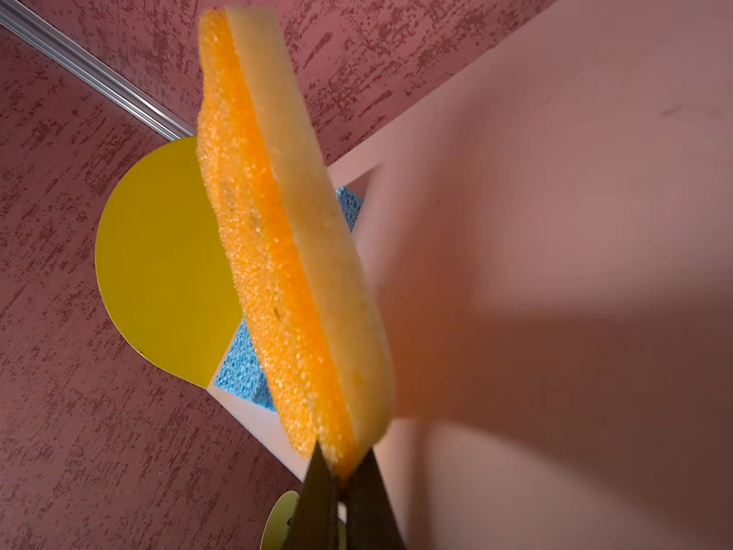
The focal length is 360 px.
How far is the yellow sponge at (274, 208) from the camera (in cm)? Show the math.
Actual size ≈ 10.3 cm
Edge pixels: (206, 12), (361, 459)
Size in pixels = √((361 − 206)² + (459 − 12)²) = 473 px
Distance from the camera = focal length × actual size / size in pixels = 360 × 10.3 / 473 = 7.8 cm
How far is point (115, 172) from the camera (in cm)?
61.8
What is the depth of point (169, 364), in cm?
27.5
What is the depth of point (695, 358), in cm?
6.1
